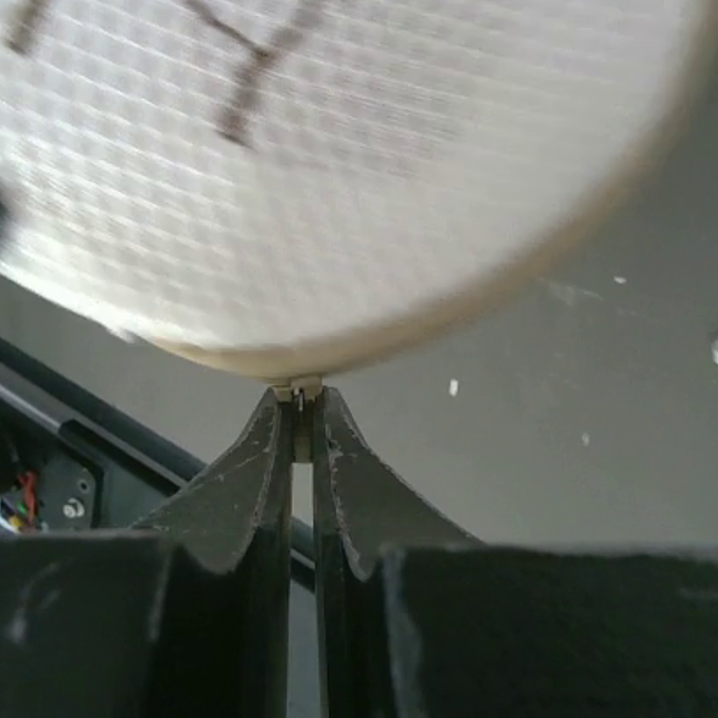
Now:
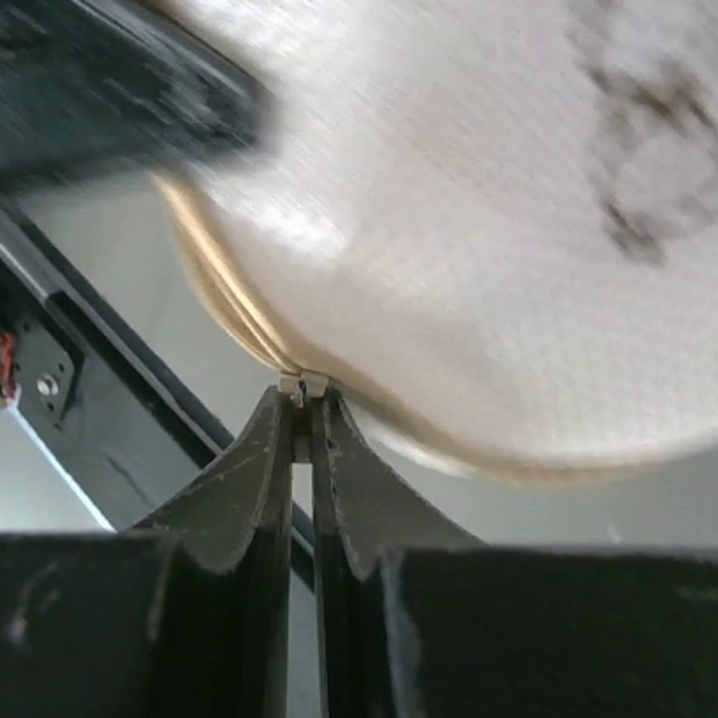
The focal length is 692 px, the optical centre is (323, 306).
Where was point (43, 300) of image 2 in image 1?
[56, 430]
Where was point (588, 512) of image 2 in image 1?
[560, 428]
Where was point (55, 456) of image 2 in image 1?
hidden
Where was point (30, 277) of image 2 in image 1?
[42, 413]
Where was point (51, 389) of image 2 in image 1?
[77, 511]
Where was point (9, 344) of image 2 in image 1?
[31, 482]
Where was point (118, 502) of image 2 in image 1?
hidden
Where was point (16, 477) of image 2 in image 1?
hidden
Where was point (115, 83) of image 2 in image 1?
moved
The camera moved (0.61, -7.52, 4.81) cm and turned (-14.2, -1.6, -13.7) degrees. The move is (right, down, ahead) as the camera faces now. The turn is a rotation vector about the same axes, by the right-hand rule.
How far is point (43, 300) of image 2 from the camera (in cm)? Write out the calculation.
Match in image 1: (56, 430)
Lens distortion: small
With the camera's turn undone = (56, 430) rotated by (14.2, 1.6, 13.7) degrees = (77, 195)
Parallax in y = 195 - 300 = -105 px
Pixels from centre = 195 - 306 = -111 px
Depth = (focal length · move down - pixels from centre · move ahead) / parallax = (692 · (-7.52) - (-111) · 4.81) / (-105) = (-5203.84 - (-533.91)) / (-105) = -4669.93 / (-105) = 44.5 cm
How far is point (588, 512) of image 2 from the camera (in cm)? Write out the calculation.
Match in image 1: (560, 428)
Lens distortion: small
With the camera's turn undone = (560, 428) rotated by (14.2, 1.6, 13.7) degrees = (561, 311)
Parallax in y = 311 - 512 = -201 px
Pixels from centre = 311 - 306 = 5 px
Depth = (focal length · move down - pixels from centre · move ahead) / parallax = (692 · (-7.52) - 5 · 4.81) / (-201) = (-5203.84 - 24.05) / (-201) = -5227.89 / (-201) = 26.0 cm
